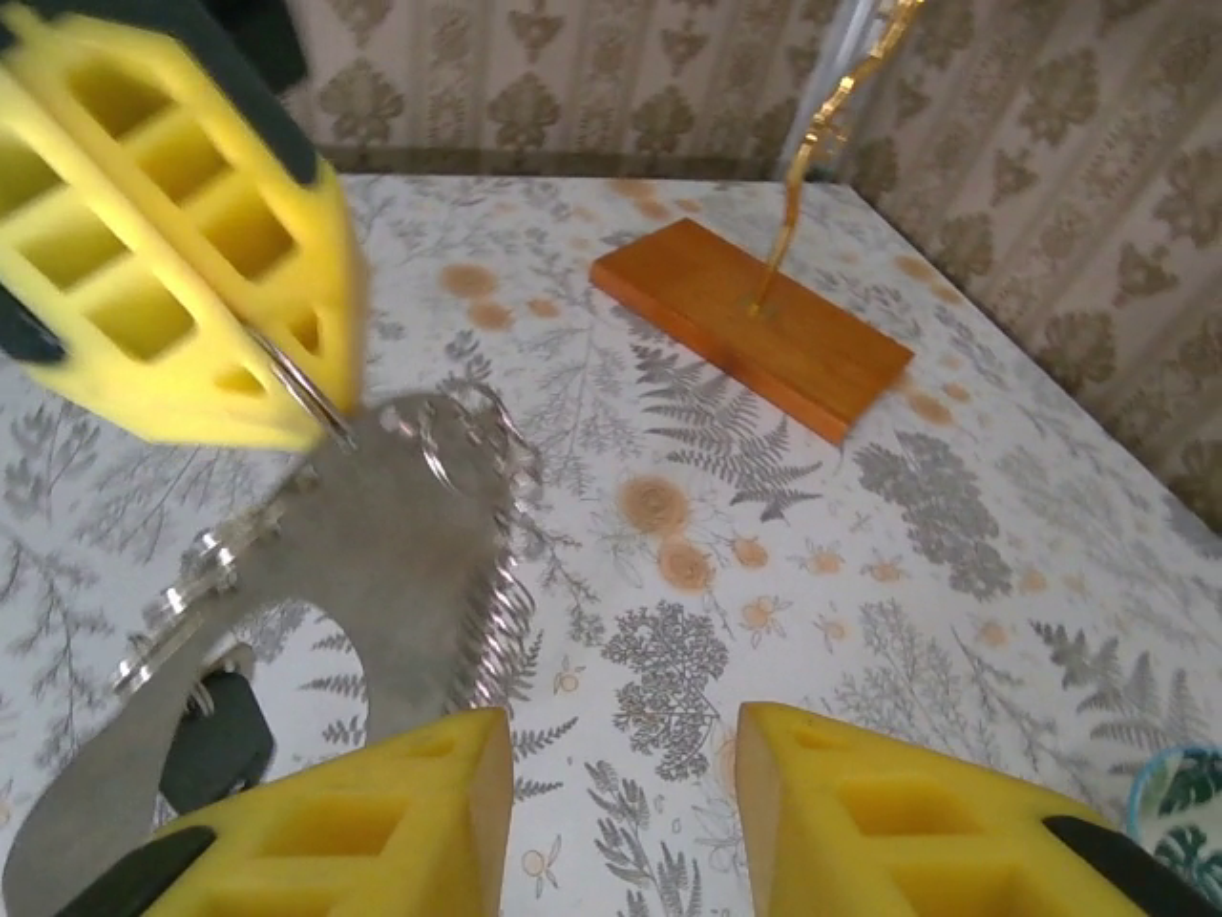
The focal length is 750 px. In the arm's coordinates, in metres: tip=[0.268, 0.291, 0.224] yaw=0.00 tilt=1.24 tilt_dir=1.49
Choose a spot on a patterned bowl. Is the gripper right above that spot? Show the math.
Patterned bowl: at (1173, 820)
Where the gripper would land: below the picture
Error right in the picture ≈ 0.289 m
Error up in the picture ≈ 0.072 m
Picture right, in the arm's axes = (cos(yaw), sin(yaw)) = (cos(0.00), sin(0.00)) = (1.000, 0.000)
Picture up, in the arm's axes = (-sin(yaw), cos(yaw)) = (0.000, 1.000)
Move = error right * picture right + error up * picture up = 0.289 * (1.000, 0.000) + 0.072 * (0.000, 1.000) = (0.289, 0.072) m
New position = tip + move = (0.268, 0.291) + (0.289, 0.072) = (0.557, 0.363) m
Distance to move = sqrt(0.289^2 + 0.072^2) = 0.298 m
Lined up (within 0.02 m)? 0.298 >= 0.02, so no
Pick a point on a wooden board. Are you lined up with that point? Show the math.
Wooden board: at (808, 354)
Where the gripper would land: below the picture
Error right in the picture ≈ 0.179 m
Error up in the picture ≈ 0.366 m
Picture right, in the arm's axes = (cos(yaw), sin(yaw)) = (cos(0.00), sin(0.00)) = (1.000, 0.000)
Picture up, in the arm's axes = (-sin(yaw), cos(yaw)) = (0.000, 1.000)
Move = error right * picture right + error up * picture up = 0.179 * (1.000, 0.000) + 0.366 * (0.000, 1.000) = (0.179, 0.366) m
New position = tip + move = (0.268, 0.291) + (0.179, 0.366) = (0.447, 0.657) m
Distance to move = sqrt(0.179^2 + 0.366^2) = 0.407 m
Lined up (within 0.02 m)? 0.407 >= 0.02, so no
